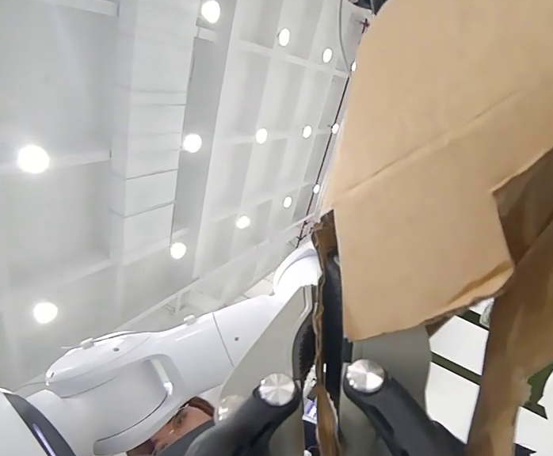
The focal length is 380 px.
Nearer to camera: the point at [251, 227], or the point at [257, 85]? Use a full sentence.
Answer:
Comparing how far the point at [251, 227] and the point at [257, 85] are from the camera, the nearer is the point at [257, 85].
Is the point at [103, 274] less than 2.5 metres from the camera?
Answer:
nope
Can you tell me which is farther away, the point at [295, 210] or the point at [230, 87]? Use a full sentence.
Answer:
Comparing the point at [230, 87] and the point at [295, 210], the more distant object is the point at [295, 210].
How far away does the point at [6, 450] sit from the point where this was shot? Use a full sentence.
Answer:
Looking through the camera, the point at [6, 450] is about 0.30 metres away.
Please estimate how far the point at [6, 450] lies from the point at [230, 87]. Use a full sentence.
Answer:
distance from the point at [6, 450] to the point at [230, 87] is roughly 5.36 metres
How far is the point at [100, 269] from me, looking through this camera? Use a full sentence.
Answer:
The point at [100, 269] sits 4.76 metres from the camera.
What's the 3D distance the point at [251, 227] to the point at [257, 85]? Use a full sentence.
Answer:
distance from the point at [251, 227] to the point at [257, 85] is roughly 2.15 metres
